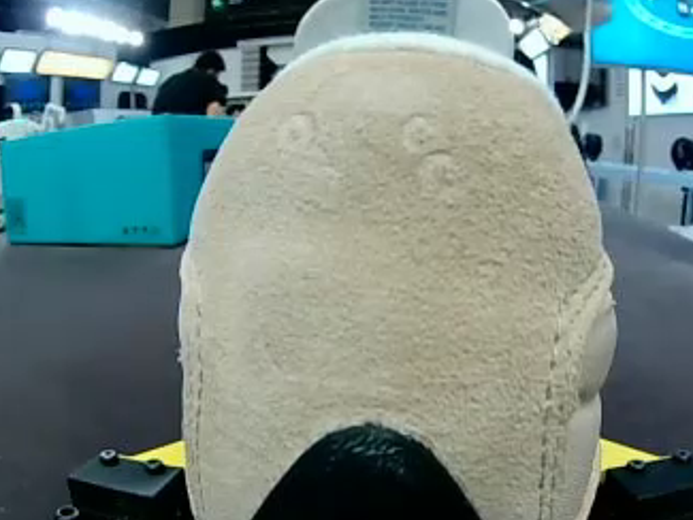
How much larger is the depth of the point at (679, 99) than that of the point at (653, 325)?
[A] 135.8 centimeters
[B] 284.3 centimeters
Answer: [B] 284.3 centimeters
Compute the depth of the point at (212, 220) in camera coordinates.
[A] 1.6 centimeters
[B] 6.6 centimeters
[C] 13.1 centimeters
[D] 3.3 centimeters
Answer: [B] 6.6 centimeters
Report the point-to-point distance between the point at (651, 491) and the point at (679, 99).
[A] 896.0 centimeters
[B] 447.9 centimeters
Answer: [B] 447.9 centimeters
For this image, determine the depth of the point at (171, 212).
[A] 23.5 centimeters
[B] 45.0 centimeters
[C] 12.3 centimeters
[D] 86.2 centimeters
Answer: [B] 45.0 centimeters
